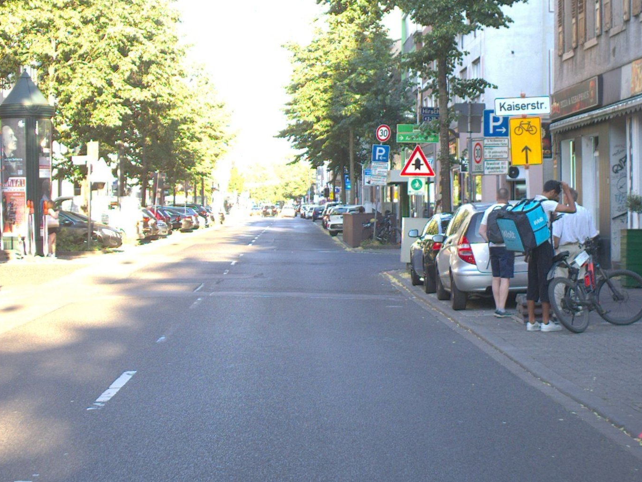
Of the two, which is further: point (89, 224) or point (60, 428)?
point (89, 224)

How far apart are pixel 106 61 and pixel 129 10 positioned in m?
1.75

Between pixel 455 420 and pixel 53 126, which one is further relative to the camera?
pixel 53 126

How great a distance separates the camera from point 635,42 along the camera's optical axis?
33.3 metres

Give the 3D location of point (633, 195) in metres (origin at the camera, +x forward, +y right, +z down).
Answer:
(34.11, 6.57, -0.95)

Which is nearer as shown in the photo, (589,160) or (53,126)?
(589,160)

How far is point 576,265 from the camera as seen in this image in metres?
19.3

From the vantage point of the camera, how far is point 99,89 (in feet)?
158

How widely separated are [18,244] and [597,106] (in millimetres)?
16611

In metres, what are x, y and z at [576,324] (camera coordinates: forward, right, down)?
(18.89, 2.97, 0.97)

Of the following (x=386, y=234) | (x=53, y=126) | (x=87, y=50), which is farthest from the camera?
(x=386, y=234)

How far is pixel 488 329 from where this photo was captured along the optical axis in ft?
66.7

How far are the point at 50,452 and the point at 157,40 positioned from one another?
3961cm

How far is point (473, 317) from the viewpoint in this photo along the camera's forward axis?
22340mm

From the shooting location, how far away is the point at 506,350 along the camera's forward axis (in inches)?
705

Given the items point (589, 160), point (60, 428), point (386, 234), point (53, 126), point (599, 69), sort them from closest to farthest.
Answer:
1. point (60, 428)
2. point (599, 69)
3. point (589, 160)
4. point (53, 126)
5. point (386, 234)

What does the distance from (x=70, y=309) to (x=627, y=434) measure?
14201 mm

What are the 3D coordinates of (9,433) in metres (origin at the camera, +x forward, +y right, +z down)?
(10.78, -2.08, 1.28)

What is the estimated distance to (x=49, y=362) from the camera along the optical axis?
15990 millimetres

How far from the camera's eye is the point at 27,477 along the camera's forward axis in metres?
9.03

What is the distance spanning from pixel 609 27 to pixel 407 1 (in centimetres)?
623

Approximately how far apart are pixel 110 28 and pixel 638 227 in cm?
2118

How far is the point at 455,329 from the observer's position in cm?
2093
